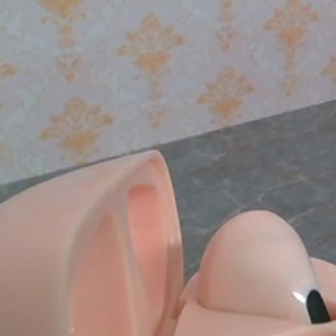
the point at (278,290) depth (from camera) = 7.9 centimetres.
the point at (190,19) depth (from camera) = 53.3 centimetres.
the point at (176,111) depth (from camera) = 57.5 centimetres.
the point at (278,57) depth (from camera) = 59.2 centimetres.
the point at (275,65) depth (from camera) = 59.5 centimetres.
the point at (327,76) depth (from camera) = 62.9 centimetres.
